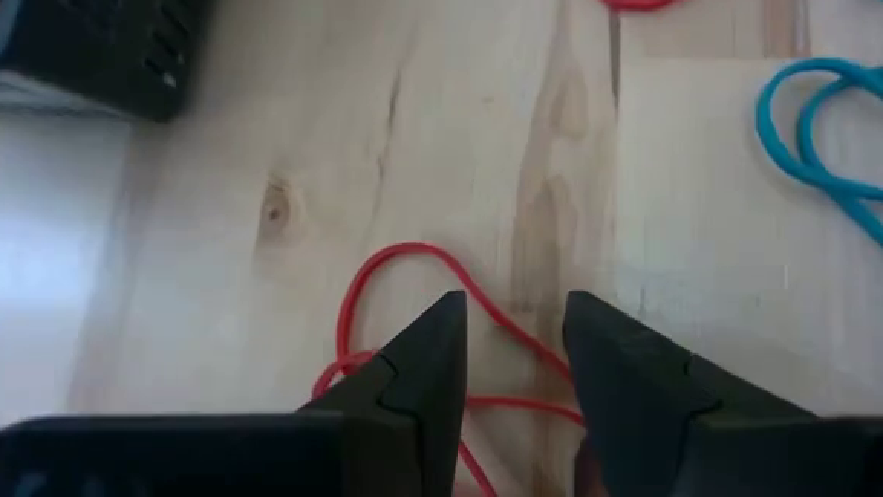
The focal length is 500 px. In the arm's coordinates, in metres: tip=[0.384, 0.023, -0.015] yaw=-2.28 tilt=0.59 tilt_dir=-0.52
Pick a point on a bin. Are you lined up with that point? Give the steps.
Bin: pixel (87, 16)
Spot straight below the gripper: (521, 314)
Gap right in the picture ~ -0.094 m
Gap up in the picture ~ 0.065 m
Picture right, in the arm's axes = (cos(yaw), sin(yaw)) = (cos(-2.28), sin(-2.28)) = (-0.651, -0.759)
Picture up, in the arm's axes = (-sin(yaw), cos(yaw)) = (0.759, -0.651)
Move = gap right * picture right + gap up * picture up = -0.094 * (-0.651, -0.759) + 0.065 * (0.759, -0.651) = (0.111, 0.029) m
Goal = tip + move = (0.384, 0.023) + (0.111, 0.029) = (0.495, 0.052) m
Distance to move = sqrt(0.111**2 + 0.029**2) = 0.115 m
Lined up (within 0.02 m)? 0.115 >= 0.02, so no
